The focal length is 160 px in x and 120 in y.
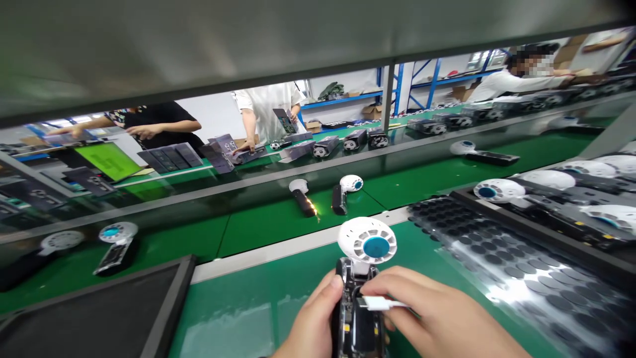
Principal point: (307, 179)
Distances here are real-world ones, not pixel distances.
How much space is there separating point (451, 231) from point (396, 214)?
94mm

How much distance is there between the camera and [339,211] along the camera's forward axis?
1.229ft

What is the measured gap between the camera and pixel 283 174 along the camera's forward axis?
1.094 metres

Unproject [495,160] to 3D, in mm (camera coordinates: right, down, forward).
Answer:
(597, -80, 496)

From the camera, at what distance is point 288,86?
41.55 inches

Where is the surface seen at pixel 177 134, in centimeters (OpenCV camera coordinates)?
(-102.3, -46.8, 122.1)

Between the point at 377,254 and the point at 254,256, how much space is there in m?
0.253

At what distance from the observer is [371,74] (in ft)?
9.036

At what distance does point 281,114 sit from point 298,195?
31.02 inches

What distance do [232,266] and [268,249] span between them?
2.82 inches

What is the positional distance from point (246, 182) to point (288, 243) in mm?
715

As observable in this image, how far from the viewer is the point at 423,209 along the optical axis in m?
0.338

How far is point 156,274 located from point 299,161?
2.463 feet

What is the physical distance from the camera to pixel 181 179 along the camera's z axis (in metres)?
1.046

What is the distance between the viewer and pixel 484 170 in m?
0.465

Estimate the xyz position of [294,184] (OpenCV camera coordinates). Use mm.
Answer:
(-40, 18, 479)

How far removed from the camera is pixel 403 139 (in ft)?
12.586

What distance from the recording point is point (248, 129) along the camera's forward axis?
0.977 metres
